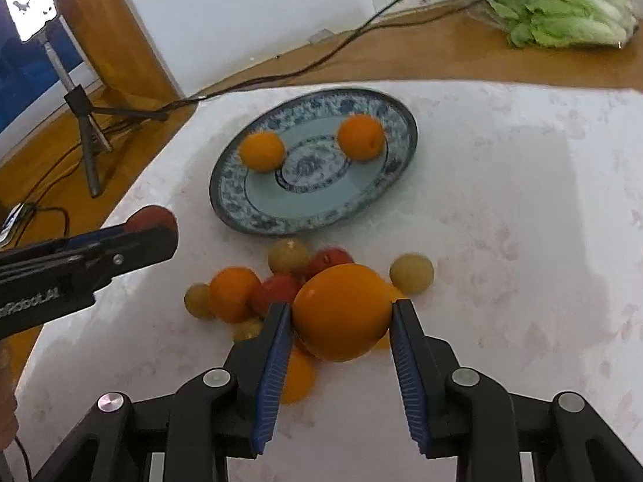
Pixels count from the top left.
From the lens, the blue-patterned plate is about 27 cm away.
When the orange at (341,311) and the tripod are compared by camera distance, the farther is the tripod.
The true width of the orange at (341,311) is 3 cm.
